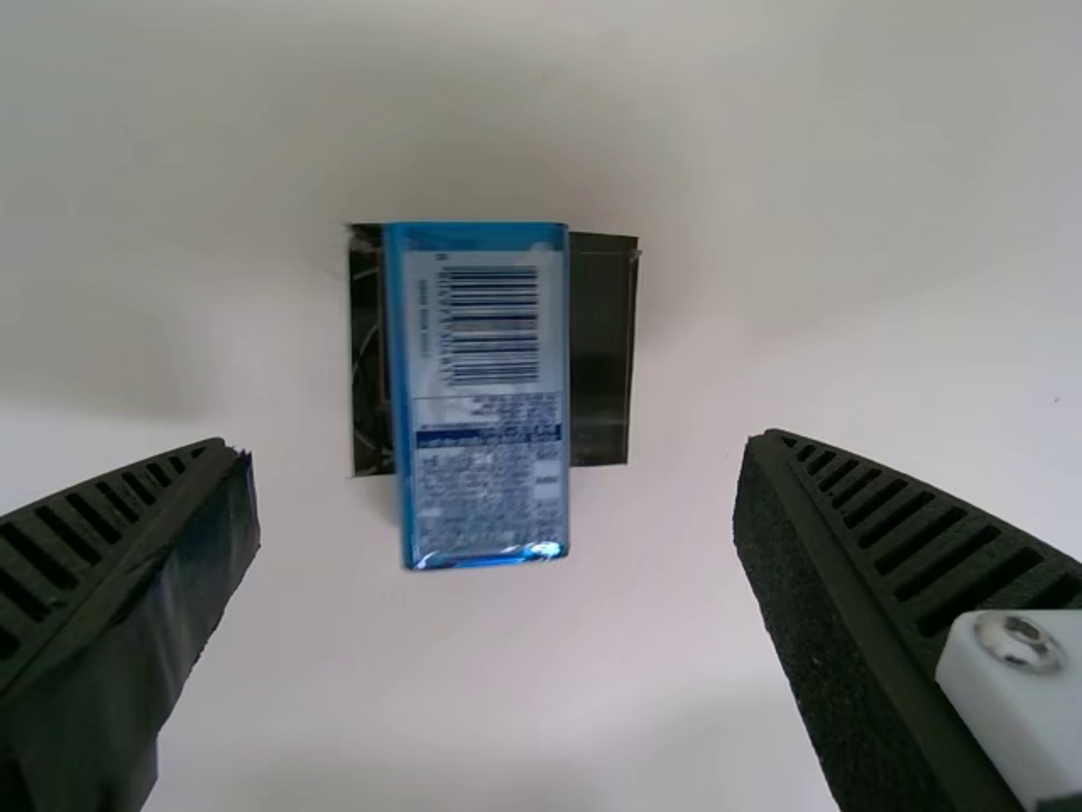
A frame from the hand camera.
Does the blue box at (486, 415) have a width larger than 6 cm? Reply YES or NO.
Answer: NO.
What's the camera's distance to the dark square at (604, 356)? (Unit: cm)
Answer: 16.8 cm.
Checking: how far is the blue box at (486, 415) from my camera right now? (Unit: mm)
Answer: 143 mm.
